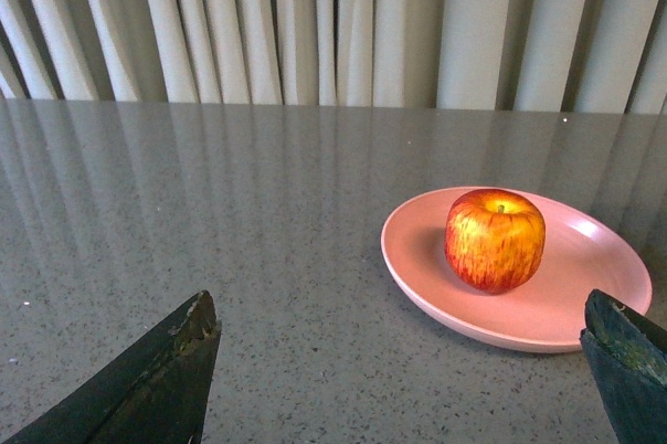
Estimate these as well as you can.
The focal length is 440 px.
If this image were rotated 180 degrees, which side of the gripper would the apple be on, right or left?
left
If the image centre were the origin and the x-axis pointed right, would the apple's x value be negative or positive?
positive
